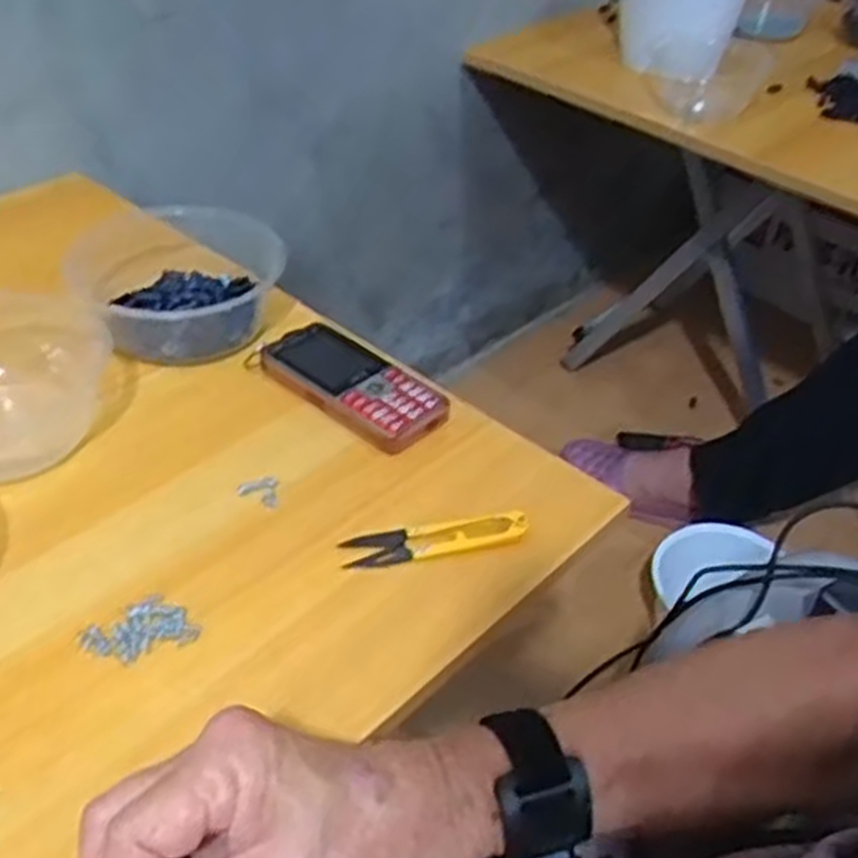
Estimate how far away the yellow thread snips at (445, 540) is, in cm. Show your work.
Edges: (338, 548), (526, 516)
True size across the view ≈ 10.7 cm
Apparent size = √((526 − 338)² + (548 − 516)²) = 191 px
Focal length ≈ 970 px
Distance = focal length × true size / apparent size = 970 × 10.7 / 191 = 54.3 cm
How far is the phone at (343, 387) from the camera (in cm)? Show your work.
Edges: (284, 335), (429, 431)
True size across the view ≈ 11.5 cm
Apparent size = √((429 − 284)² + (431 − 335)²) = 174 px
Distance = focal length × true size / apparent size = 970 × 11.5 / 174 = 64.1 cm
